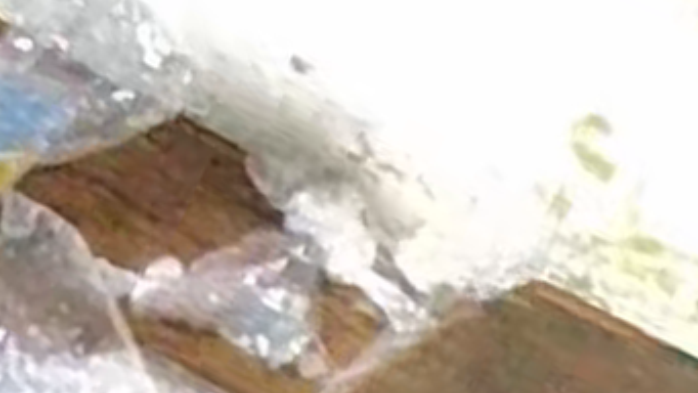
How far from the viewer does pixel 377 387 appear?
37.38 inches

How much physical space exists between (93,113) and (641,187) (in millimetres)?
373

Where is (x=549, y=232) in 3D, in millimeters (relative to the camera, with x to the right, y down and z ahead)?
(127, 23, 1052)

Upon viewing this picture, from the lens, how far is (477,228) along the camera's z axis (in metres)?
1.07

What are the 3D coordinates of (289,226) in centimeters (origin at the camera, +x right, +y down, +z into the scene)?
(-3.8, 1.9, 104.6)

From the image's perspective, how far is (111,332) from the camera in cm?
94.8

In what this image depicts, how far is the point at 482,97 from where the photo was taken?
1063 mm

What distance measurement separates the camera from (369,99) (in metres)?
1.11

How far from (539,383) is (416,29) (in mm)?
249

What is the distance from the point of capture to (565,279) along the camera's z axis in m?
1.06

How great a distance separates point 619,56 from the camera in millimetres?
986

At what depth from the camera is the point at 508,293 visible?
105.3cm

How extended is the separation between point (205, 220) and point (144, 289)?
15.3 centimetres

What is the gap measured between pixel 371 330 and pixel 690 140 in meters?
0.23

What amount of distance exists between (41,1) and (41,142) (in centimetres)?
13.1

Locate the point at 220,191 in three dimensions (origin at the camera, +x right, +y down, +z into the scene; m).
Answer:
(-0.091, -0.004, 1.146)

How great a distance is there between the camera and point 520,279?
3.489 ft

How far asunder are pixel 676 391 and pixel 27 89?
481mm
